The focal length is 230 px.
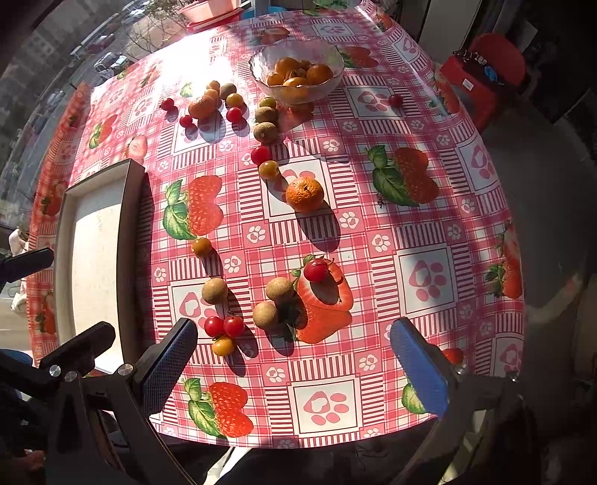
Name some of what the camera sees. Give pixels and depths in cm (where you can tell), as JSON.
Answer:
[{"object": "red stool", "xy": [485, 71]}, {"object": "pink strawberry-print tablecloth", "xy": [373, 209], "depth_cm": 22.9}, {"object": "glass bowl", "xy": [325, 88]}, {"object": "mandarin", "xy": [304, 194], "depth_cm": 20.7}]

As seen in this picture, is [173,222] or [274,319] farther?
[173,222]

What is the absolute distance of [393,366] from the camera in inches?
8.05

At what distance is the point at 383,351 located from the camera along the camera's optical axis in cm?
20.9

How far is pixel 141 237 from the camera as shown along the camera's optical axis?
0.823ft

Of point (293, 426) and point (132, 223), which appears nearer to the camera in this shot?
point (293, 426)

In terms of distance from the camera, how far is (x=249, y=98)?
266 millimetres

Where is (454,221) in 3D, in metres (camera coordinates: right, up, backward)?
(0.187, 0.039, -0.216)

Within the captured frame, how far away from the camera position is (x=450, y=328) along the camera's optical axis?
0.201 m

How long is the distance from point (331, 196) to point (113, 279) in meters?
0.302

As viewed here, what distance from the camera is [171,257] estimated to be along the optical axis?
9.54 inches

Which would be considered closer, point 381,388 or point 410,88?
point 381,388

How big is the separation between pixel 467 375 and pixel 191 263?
0.840ft

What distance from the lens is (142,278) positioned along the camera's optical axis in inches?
9.58

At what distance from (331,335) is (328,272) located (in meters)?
0.063

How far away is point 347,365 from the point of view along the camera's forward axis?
0.210m

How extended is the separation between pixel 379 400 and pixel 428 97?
0.399m

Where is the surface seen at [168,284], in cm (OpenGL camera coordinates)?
(-14.5, -3.4, -23.9)
